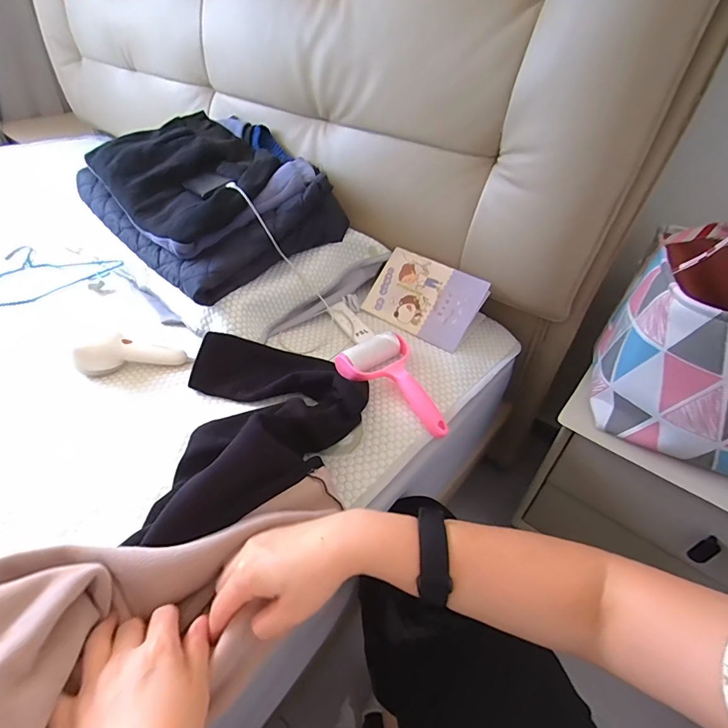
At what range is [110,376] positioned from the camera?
0.651 metres

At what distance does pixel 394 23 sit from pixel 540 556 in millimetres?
752

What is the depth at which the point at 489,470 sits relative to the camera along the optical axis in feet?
3.485

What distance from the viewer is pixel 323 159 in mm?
860

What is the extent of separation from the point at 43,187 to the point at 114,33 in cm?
48.3

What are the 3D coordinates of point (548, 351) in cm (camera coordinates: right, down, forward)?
(35.3, -2.4, 79.6)

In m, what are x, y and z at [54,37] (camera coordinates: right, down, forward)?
(-1.030, -1.087, 1.359)

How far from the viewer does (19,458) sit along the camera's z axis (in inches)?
21.32

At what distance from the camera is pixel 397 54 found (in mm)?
659

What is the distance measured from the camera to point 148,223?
0.726m

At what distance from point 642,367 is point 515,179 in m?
0.331

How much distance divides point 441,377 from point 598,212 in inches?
13.52

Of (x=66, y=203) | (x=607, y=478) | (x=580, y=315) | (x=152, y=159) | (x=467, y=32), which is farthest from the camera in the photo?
(x=66, y=203)

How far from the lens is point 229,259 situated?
2.158ft

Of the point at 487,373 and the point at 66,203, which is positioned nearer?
the point at 487,373

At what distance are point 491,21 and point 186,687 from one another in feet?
2.615

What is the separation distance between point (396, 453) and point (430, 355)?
0.202 m

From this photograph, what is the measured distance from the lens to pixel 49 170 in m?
1.280

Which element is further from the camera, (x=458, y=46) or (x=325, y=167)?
(x=325, y=167)

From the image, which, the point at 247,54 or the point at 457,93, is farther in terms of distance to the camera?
the point at 247,54

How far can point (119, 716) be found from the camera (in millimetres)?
263

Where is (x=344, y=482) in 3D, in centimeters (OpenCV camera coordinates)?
(-2.5, 15.1, 52.8)

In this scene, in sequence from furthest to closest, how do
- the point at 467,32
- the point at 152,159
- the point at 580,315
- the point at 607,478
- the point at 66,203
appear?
the point at 66,203
the point at 152,159
the point at 580,315
the point at 607,478
the point at 467,32
